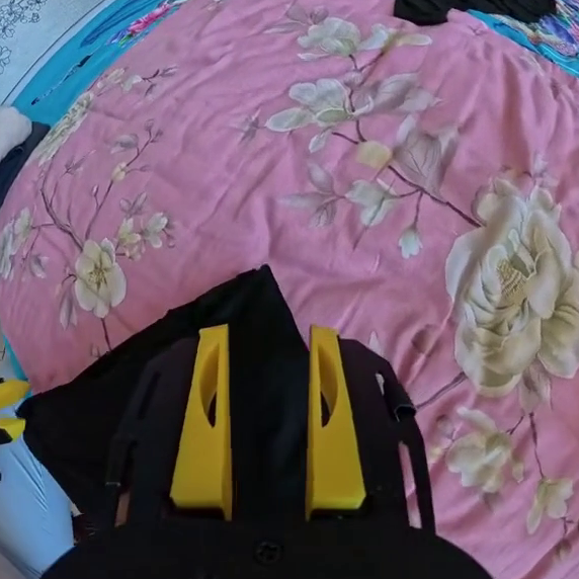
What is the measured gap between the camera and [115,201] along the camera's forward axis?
0.28 metres

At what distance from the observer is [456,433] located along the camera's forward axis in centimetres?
17.2

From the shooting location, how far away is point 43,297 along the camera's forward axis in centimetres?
28.6

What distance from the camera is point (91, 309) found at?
259 mm

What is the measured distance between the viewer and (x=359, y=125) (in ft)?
0.84

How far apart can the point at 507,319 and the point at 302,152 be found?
23.2 cm

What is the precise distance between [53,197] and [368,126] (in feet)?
1.39

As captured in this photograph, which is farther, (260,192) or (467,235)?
(260,192)

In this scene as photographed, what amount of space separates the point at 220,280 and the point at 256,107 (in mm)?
202

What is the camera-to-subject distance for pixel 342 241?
235mm

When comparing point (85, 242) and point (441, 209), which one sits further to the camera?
point (85, 242)

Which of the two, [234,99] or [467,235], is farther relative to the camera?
[234,99]

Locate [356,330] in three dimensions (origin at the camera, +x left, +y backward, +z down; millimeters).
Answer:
(-52, -213, 30)

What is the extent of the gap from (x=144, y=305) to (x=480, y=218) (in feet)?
1.01

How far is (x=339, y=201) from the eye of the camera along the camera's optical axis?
0.800 feet

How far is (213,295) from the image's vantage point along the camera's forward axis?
23.1cm

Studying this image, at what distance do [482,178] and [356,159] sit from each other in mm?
114

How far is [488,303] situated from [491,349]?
0.04 metres

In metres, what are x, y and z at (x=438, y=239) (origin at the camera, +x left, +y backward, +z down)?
(-0.122, -0.217, -0.044)

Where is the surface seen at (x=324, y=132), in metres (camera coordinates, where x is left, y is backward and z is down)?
(-0.036, -0.262, -0.157)

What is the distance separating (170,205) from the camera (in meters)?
0.27
